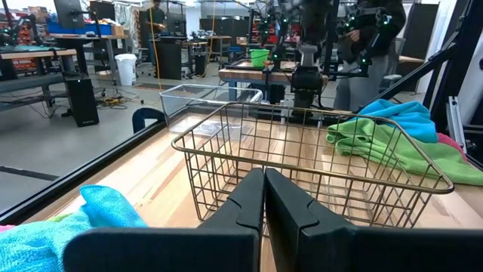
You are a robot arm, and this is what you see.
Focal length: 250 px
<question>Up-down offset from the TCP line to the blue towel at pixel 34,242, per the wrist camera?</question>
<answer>down 13.6 centimetres</answer>
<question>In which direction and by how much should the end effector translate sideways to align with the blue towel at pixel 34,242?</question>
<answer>left 23.2 centimetres</answer>
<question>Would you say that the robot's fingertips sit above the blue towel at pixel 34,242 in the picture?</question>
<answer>yes</answer>
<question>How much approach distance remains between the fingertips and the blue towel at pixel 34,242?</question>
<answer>10.6 centimetres</answer>
